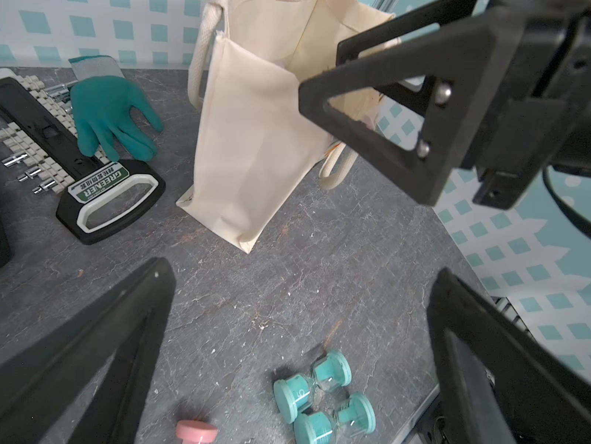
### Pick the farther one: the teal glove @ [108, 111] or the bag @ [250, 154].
The teal glove

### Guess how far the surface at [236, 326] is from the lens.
35.6 centimetres

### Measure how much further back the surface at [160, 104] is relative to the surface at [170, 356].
13.5 centimetres

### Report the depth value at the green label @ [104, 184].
30.9 centimetres

